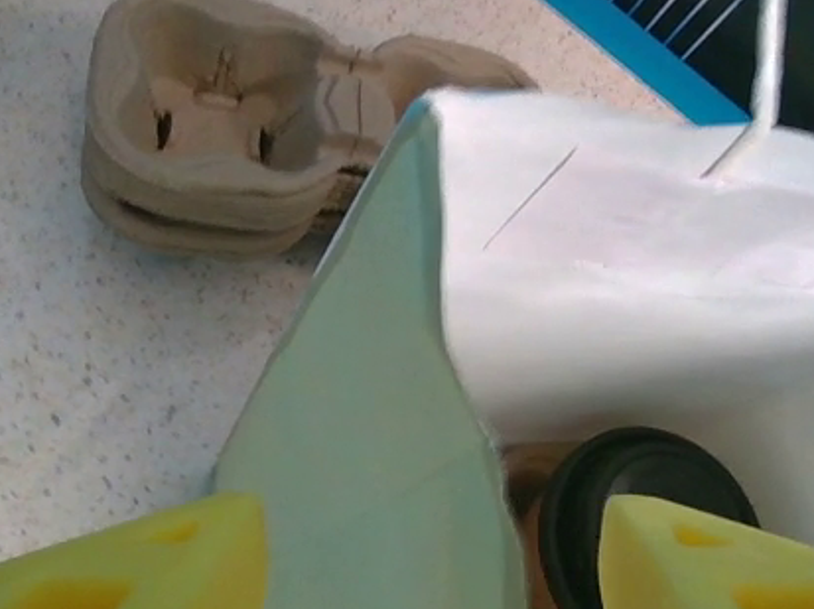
Question: Side offset from my fingertips to the black lid at column 633, row 460? Answer in mm.
Answer: Right: 77 millimeters.

Question: how far ahead of the gripper tips is the black lid at column 633, row 460 along its axis
Answer in mm.
Answer: 158 millimeters.

